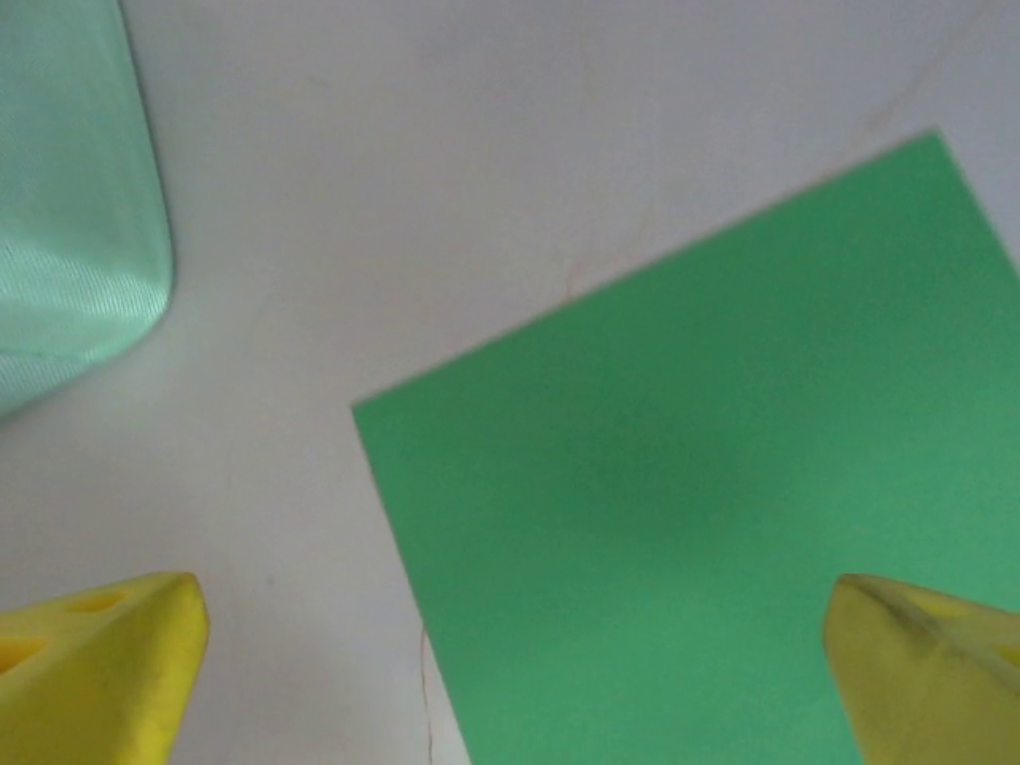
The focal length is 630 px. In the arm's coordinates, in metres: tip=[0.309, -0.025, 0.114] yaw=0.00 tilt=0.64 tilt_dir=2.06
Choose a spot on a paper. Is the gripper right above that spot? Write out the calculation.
Paper: pixel (686, 558)
Going straight down, the gripper lands at: (623, 522)
Error right in the image: about 0.018 m
Error up in the image: about -0.009 m
Image right, in the arm's axes = (cos(yaw), sin(yaw)) = (cos(0.00), sin(0.00)) = (1.000, 0.000)
Image up, in the arm's axes = (-sin(yaw), cos(yaw)) = (0.000, 1.000)
Move = error right * image right + error up * image up = 0.018 * (1.000, 0.000) + (-0.009) * (0.000, 1.000) = (0.018, -0.009) m
Target = tip + move = (0.309, -0.025) + (0.018, -0.009) = (0.327, -0.034) m
Distance to move = sqrt(0.018^2 + (-0.009)^2) = 0.02012 m
Lined up (within 0.02 m)? 0.02012 >= 0.02, so no
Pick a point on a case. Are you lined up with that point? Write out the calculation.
Case: pixel (64, 176)
Going straight down, the gripper lands at: (623, 522)
Error right in the image: about -0.184 m
Error up in the image: about 0.115 m
Image right, in the arm's axes = (cos(yaw), sin(yaw)) = (cos(0.00), sin(0.00)) = (1.000, 0.000)
Image up, in the arm's axes = (-sin(yaw), cos(yaw)) = (0.000, 1.000)
Move = error right * image right + error up * image up = -0.184 * (1.000, 0.000) + 0.115 * (0.000, 1.000) = (-0.184, 0.115) m
Target = tip + move = (0.309, -0.025) + (-0.184, 0.115) = (0.125, 0.090) m
Distance to move = sqrt((-0.184)^2 + 0.115^2) = 0.217 m
Lined up (within 0.02 m)? 0.217 >= 0.02, so no
